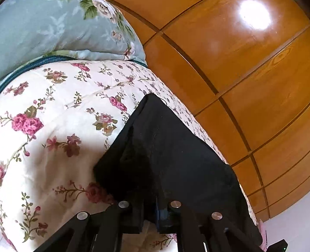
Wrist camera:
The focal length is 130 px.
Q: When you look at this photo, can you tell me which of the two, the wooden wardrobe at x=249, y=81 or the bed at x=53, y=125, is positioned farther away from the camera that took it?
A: the wooden wardrobe
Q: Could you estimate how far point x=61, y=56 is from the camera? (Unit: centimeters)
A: 14.2 centimeters
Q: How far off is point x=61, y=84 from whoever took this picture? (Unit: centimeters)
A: 11.1 centimeters
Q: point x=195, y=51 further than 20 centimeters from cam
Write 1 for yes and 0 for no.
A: 1
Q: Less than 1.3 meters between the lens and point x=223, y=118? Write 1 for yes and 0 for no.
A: 1
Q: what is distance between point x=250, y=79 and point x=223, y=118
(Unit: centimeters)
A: 24.2 centimeters
